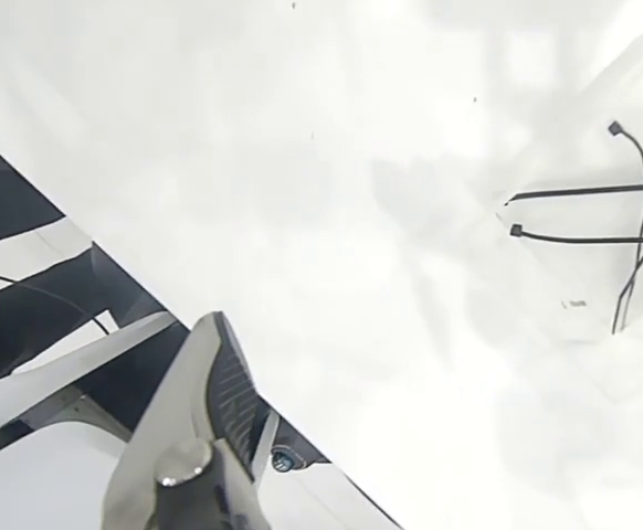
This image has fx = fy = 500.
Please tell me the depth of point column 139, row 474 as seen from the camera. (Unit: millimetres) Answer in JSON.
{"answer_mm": 91}
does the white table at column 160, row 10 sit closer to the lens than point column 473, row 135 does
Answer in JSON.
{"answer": false}
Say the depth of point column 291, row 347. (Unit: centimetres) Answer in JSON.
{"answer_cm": 30.2}
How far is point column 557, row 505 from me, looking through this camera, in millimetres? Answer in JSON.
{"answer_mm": 267}
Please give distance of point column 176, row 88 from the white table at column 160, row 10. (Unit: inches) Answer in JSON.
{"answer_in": 1.2}
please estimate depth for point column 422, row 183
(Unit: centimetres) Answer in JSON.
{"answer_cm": 21.3}
